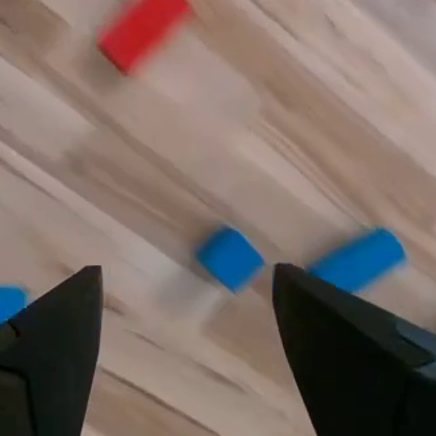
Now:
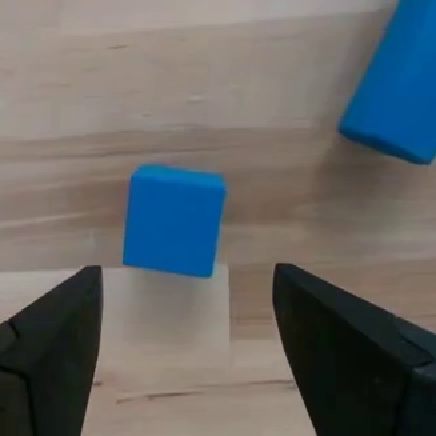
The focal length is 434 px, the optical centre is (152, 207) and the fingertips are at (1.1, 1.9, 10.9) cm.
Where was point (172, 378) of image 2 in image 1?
[159, 332]
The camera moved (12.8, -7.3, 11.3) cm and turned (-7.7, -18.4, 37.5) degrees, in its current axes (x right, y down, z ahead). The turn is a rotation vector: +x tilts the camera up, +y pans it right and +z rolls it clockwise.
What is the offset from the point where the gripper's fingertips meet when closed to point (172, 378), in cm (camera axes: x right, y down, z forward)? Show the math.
Match in image 1: (159, 332)
Lens distortion: small
Without the rotation = (159, 332) rotated by (7.7, 18.4, -37.5) degrees = (355, 204)
Shift in x = 355 − 172 = 183 px
Pixels from centre = 355 − 152 = 203 px
Depth = (focal length × move right − pixels from centre × move ahead) ÷ shift = (434 × 12.8 − 203 × 11.3) ÷ 183 = (5555.2 − 2293.9) ÷ 183 = 3261.3 ÷ 183 = 17.8 cm
Right of the camera = (x − centre x) × depth ÷ focal length = (172 − 152) × 17.8 ÷ 434 = 0.8 cm
Down from the camera = (y − centre y) × depth ÷ focal length = (378 − 207) × 17.8 ÷ 434 = 7.0 cm
From the fingertips = (right, down, depth) − fingertips = (0.8, 7.0, 17.8) − (1.1, 1.9, 10.9) = (-0.3, 5.1, 6.9) cm
Between the fingers? no
